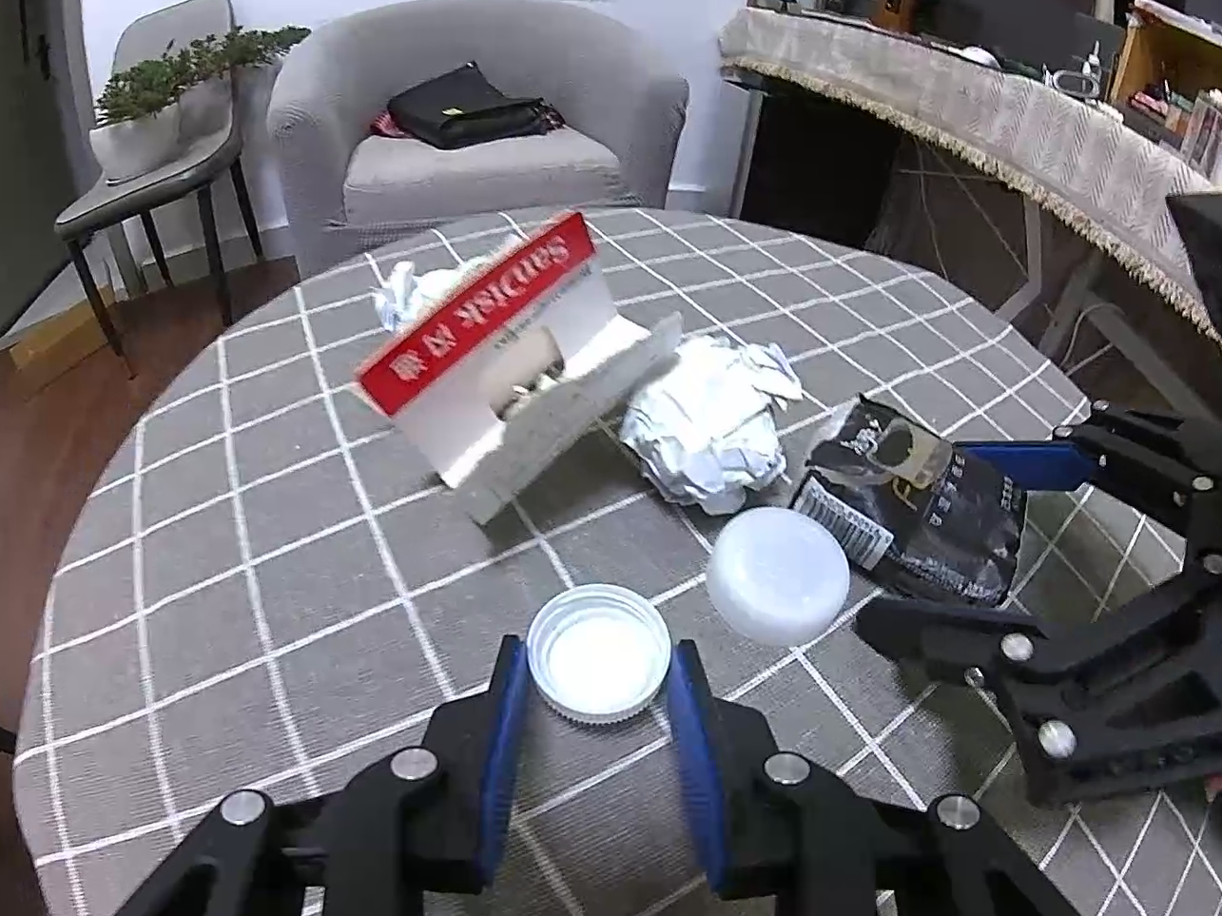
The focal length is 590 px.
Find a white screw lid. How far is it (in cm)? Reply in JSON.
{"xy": [599, 667], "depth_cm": 12.6}
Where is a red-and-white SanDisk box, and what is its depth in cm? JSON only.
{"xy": [498, 352], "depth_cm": 15.6}
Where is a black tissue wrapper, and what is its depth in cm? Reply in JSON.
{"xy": [916, 496], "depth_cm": 14.9}
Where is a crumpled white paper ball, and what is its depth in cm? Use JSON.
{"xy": [712, 424], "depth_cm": 15.1}
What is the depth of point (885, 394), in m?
0.222
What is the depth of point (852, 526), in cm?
15.0
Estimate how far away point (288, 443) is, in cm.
18.0
